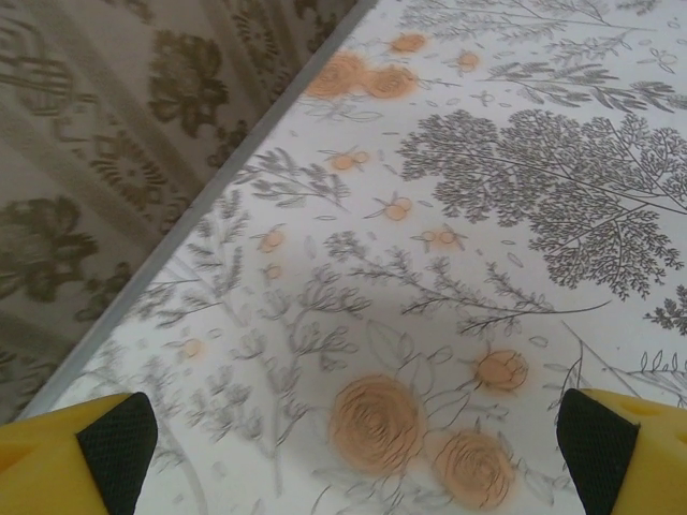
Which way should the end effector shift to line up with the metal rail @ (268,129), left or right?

left

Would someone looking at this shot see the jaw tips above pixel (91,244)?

no

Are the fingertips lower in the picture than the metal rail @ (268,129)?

yes

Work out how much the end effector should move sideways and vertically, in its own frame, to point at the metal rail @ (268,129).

left 55 millimetres; up 28 millimetres

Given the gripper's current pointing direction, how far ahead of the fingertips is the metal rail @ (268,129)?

219 millimetres

